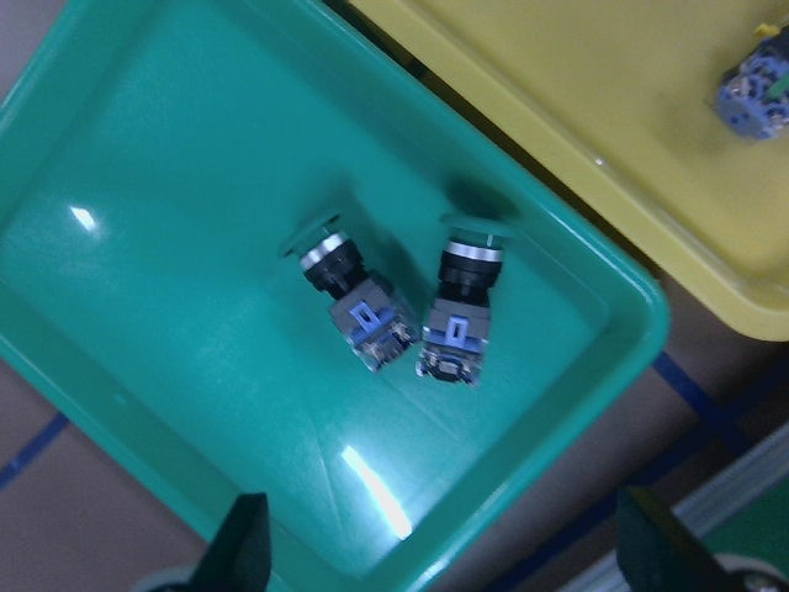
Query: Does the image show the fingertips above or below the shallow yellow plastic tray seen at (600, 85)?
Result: below
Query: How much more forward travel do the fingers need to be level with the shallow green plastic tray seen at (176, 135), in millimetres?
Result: 159 millimetres
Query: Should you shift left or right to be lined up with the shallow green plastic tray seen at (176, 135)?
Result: left
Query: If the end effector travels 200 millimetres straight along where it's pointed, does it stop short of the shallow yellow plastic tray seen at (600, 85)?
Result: no
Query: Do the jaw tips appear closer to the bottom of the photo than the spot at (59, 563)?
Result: no
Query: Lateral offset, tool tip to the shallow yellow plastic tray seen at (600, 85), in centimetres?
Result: 8.7 centimetres to the right
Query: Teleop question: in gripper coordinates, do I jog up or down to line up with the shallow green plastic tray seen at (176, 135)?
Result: up
